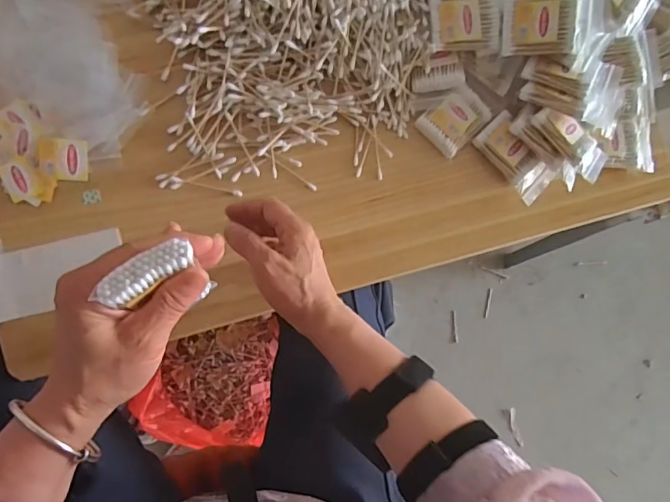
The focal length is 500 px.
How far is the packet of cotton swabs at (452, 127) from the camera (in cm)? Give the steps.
Edges: (477, 95), (430, 142)
Actual size ~ 7.5 cm
Size in pixels = sqrt((477 - 430)**2 + (142 - 95)**2) = 66 px
Depth = focal length * actual size / size in pixels = 500 * 7.5 / 66 = 56.8 cm
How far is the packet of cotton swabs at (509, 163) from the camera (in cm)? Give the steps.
Edges: (487, 124), (544, 190)
Actual size ~ 10.0 cm
Size in pixels = sqrt((544 - 487)**2 + (190 - 124)**2) = 87 px
Depth = focal length * actual size / size in pixels = 500 * 10.0 / 87 = 57.5 cm
